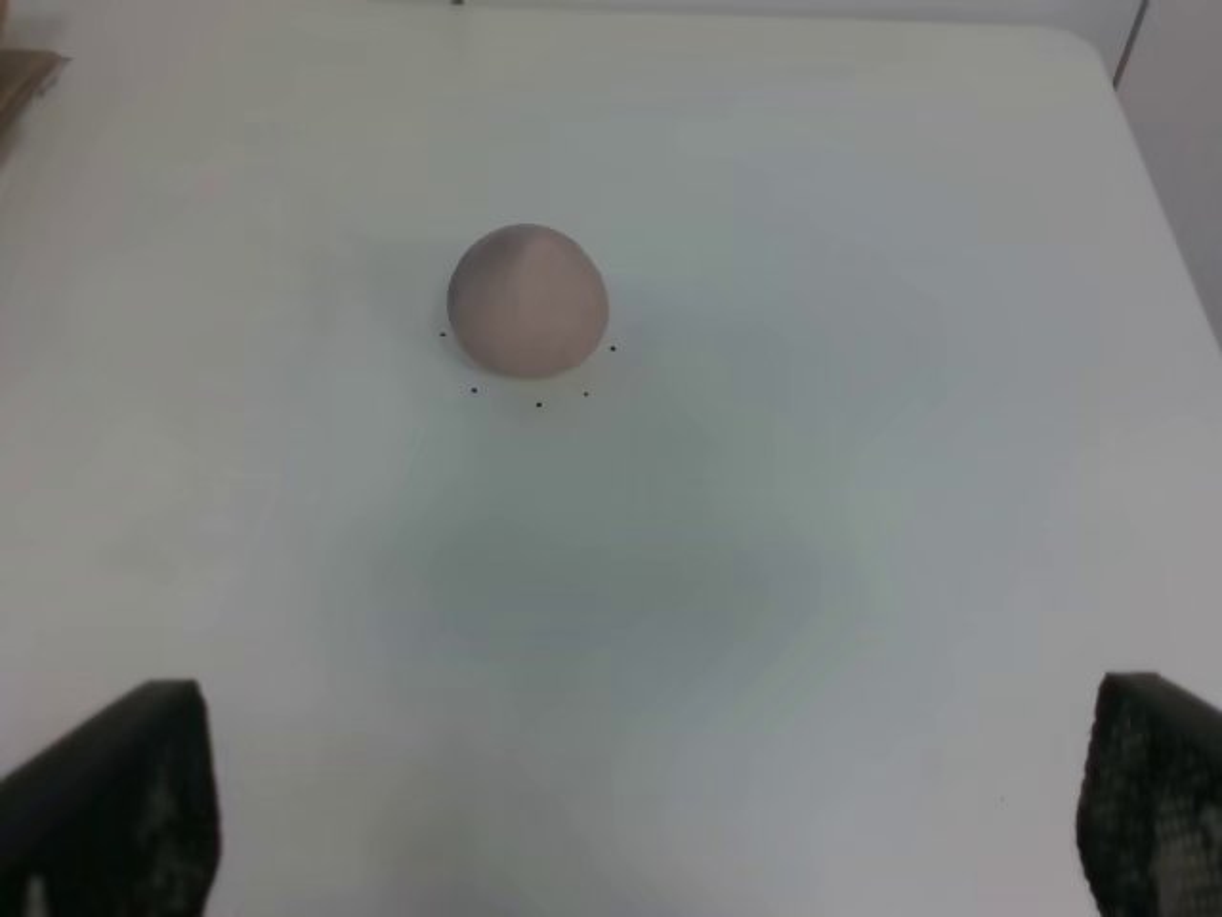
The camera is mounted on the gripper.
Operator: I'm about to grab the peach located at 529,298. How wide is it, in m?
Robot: Roughly 0.068 m.
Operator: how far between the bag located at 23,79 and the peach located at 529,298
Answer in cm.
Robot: Roughly 30.5 cm.
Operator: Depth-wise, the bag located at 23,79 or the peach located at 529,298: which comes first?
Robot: Pretty sure it's the peach.
